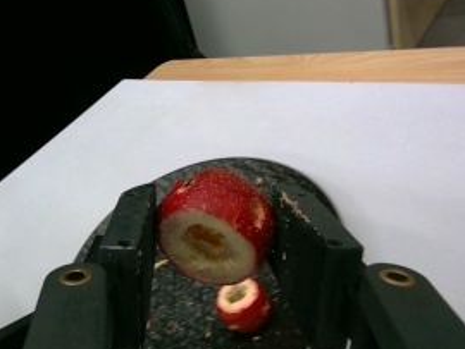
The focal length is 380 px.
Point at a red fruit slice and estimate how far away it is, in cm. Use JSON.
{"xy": [214, 210], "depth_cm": 8.8}
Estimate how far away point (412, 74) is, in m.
0.35
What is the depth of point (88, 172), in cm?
46.7
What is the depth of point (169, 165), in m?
0.40
